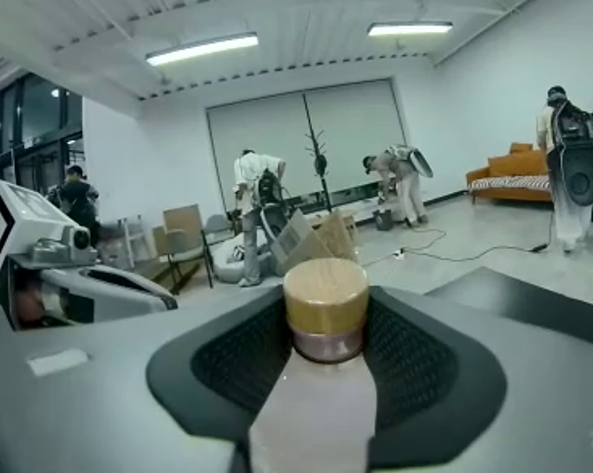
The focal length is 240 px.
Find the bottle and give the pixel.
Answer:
(311, 417)

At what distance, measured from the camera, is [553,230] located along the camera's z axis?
159.4 cm

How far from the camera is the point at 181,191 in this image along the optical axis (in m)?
3.94

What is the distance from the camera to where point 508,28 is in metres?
1.76

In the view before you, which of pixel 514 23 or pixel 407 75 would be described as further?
pixel 407 75

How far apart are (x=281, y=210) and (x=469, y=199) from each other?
3163 millimetres

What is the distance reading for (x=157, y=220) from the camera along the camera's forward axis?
13.087ft

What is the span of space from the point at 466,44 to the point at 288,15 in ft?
10.12

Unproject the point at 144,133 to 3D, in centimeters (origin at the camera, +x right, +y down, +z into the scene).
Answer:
(-262.2, -157.9, 362.7)

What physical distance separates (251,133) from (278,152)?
0.58 m

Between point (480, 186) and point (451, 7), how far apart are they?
2509mm

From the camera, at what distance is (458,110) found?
345.1cm

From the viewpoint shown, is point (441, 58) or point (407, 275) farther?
point (441, 58)

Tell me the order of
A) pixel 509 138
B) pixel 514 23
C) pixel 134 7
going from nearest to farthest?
pixel 134 7 → pixel 514 23 → pixel 509 138

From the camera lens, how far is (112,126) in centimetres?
350.1

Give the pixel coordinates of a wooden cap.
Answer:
(327, 307)

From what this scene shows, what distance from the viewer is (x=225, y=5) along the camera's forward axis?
1.59 metres

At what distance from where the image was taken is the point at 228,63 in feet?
9.52

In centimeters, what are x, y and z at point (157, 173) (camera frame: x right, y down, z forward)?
(-235.0, -94.0, 382.5)
